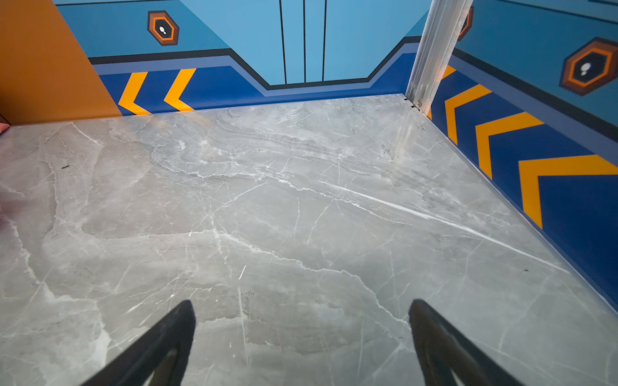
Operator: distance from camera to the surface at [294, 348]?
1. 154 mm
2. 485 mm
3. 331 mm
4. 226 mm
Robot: 1
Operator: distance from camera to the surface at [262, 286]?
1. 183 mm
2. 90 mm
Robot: 1
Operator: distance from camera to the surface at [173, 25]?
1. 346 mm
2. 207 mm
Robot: 1
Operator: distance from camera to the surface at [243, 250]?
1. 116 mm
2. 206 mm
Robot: 2
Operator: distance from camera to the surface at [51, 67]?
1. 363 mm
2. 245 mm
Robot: 1
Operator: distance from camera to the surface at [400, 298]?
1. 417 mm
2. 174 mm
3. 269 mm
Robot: 2
